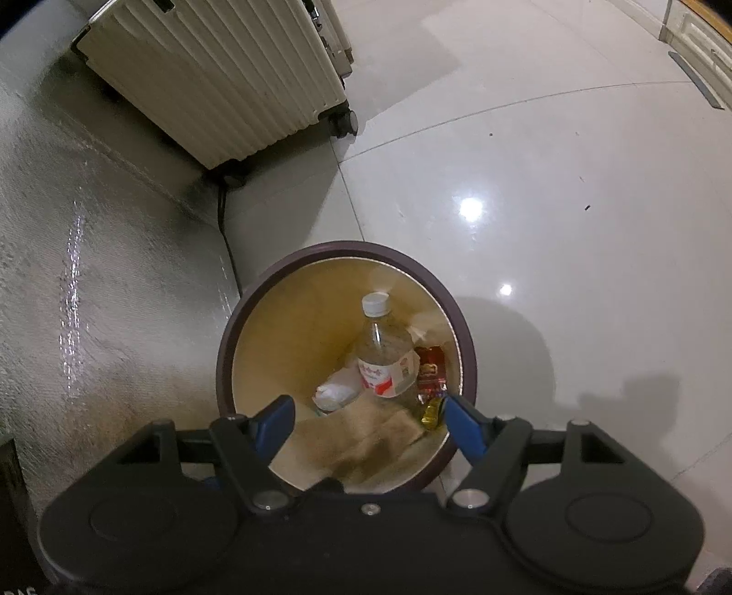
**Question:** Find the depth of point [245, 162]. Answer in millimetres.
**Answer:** ~705 millimetres

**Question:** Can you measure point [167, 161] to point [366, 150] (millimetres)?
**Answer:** ~407 millimetres

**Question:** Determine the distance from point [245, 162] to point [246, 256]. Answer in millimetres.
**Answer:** ~249 millimetres

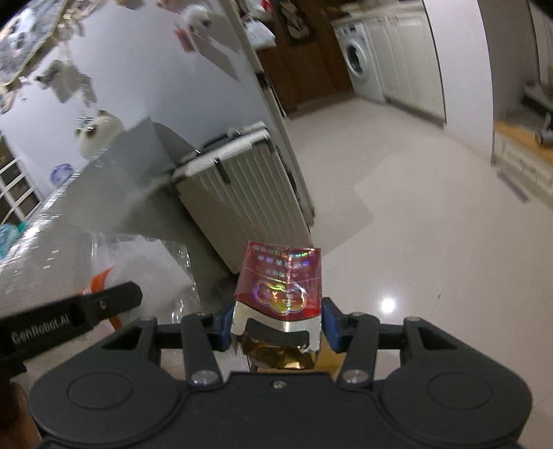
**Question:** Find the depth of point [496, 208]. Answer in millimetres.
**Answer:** ~834 millimetres

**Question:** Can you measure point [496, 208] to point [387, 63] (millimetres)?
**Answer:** ~1484 millimetres

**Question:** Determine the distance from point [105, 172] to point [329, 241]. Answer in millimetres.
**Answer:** ~875 millimetres

